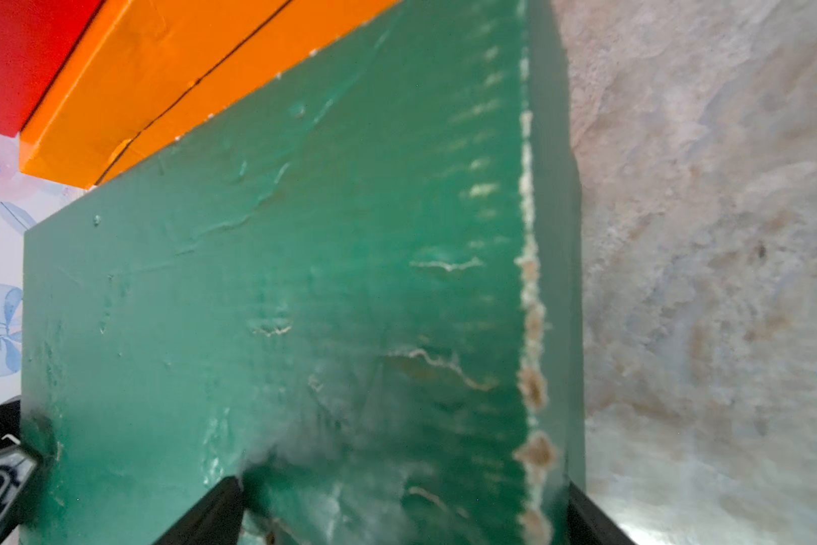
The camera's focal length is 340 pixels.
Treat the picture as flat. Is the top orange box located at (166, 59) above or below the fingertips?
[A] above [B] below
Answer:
A
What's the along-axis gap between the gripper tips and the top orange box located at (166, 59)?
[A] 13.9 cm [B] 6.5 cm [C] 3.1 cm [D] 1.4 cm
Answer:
A
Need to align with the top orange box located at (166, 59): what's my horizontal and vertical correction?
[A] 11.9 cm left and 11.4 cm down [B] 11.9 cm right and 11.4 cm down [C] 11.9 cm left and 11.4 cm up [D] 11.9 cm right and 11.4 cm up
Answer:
C
